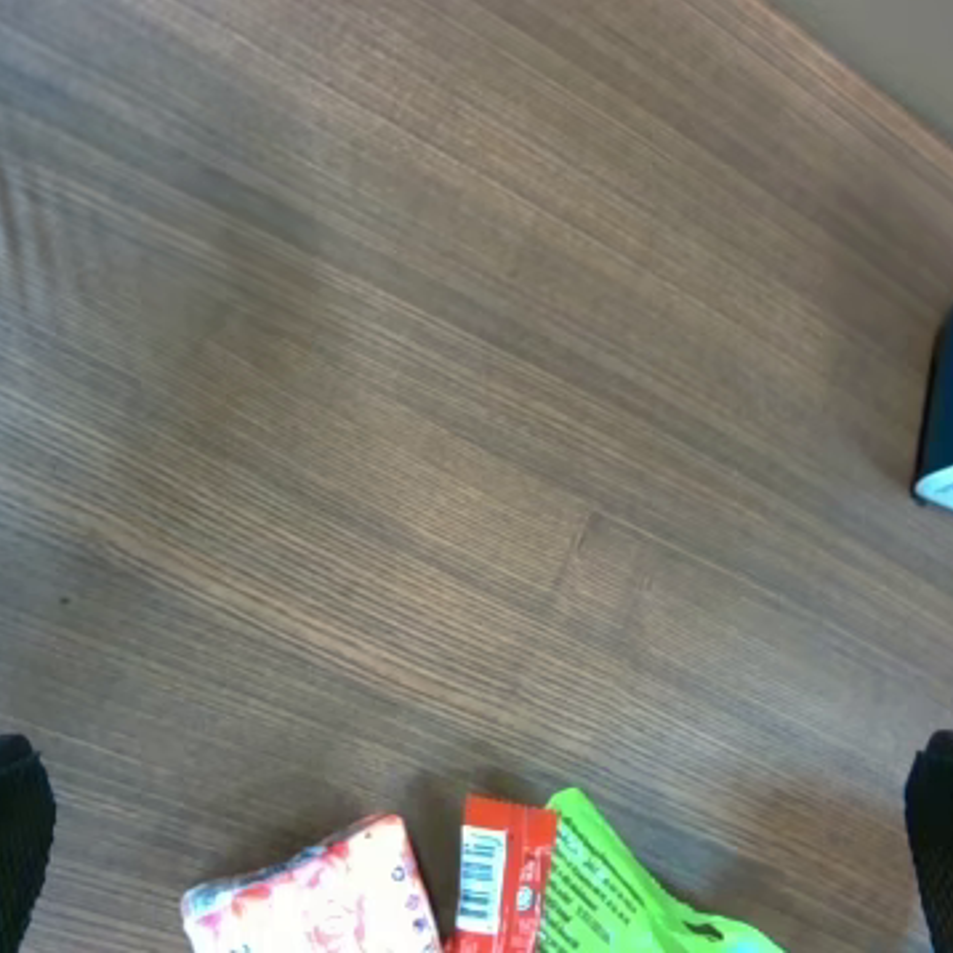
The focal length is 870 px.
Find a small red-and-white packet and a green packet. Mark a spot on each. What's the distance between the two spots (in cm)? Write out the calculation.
Small red-and-white packet: at (509, 831), depth ≈ 30.5 cm
Green packet: at (608, 911), depth ≈ 31.4 cm
Difference in the image plane ≈ 4.9 cm
Depth difference = 31.4 - 30.5 = 0.9 cm
Distance = √(difference in the image plane² + depth difference²) = √(4.9² + 0.9²) = 5.0 cm
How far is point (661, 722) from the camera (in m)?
0.36
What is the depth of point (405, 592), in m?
0.33
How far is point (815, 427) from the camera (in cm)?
40.9
